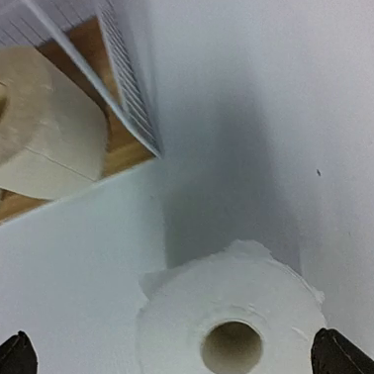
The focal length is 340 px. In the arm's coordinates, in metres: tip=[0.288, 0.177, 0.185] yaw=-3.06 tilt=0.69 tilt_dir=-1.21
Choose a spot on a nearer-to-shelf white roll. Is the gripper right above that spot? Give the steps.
Nearer-to-shelf white roll: at (231, 337)
Spot straight below the gripper: (209, 309)
Gap right in the image ≈ 0.011 m
Gap up in the image ≈ -0.020 m
Image right, in the arm's axes = (cos(yaw), sin(yaw)) = (cos(-3.06), sin(-3.06)) = (-0.997, -0.082)
Image up, in the arm's axes = (-sin(yaw), cos(yaw)) = (0.082, -0.997)
Move = gap right × image right + gap up × image up = 0.011 × (-0.997, -0.082) + (-0.020) × (0.082, -0.997) = (-0.013, 0.019) m
New position = tip + move = (0.288, 0.177) + (-0.013, 0.019) = (0.275, 0.196) m
Length of the move = √((-0.013)² + 0.019²) = 0.023 m
Lined up (within 0.02 m)? 0.023 ≥ 0.02, so no
